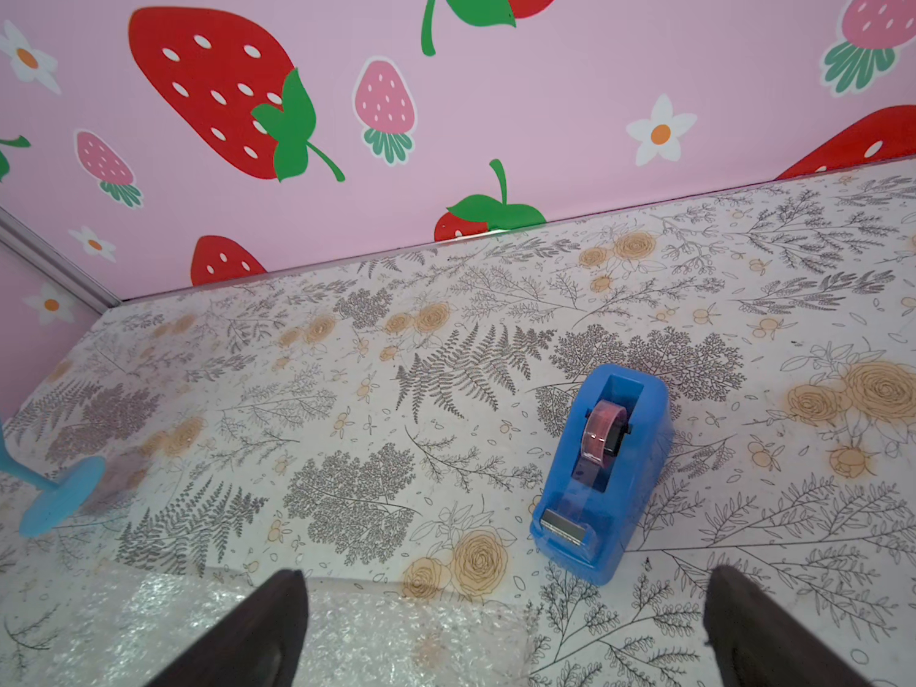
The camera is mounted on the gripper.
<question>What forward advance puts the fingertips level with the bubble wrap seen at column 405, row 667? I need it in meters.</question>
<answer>roughly 0.083 meters</answer>
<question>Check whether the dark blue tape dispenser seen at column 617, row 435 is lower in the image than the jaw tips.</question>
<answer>no</answer>
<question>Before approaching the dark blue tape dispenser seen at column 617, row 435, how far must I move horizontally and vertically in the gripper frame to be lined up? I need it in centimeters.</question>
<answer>right 6.6 centimeters, down 5.7 centimeters</answer>
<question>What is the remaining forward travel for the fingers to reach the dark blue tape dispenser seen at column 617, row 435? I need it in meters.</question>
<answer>roughly 0.136 meters</answer>
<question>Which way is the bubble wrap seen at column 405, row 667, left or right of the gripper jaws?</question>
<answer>left</answer>
